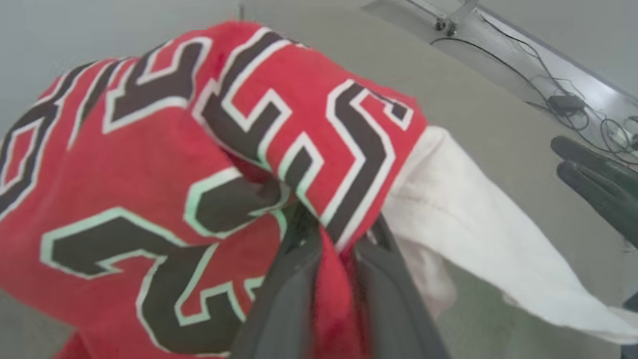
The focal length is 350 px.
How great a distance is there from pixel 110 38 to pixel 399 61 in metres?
0.402

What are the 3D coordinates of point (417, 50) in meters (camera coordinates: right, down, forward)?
(0.171, -0.225, 0.593)

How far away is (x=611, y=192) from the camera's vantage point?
20.6 cm

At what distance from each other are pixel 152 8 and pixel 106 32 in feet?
0.221

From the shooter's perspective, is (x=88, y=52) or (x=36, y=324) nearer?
(x=36, y=324)

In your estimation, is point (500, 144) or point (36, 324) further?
point (500, 144)

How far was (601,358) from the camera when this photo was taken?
0.993 feet

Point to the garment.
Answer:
[122, 178]

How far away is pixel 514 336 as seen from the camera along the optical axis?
29.3cm

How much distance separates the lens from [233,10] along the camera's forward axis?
0.580 meters

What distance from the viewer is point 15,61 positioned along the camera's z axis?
372 mm

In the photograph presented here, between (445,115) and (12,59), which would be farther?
(445,115)

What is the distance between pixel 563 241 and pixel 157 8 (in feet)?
1.907

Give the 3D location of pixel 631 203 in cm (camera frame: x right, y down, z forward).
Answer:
(19.1, 1.5, 19.8)

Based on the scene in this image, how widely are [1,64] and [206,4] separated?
270 millimetres

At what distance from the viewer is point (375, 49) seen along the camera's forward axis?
55.5cm

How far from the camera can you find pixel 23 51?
1.223 ft

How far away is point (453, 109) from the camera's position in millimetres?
494
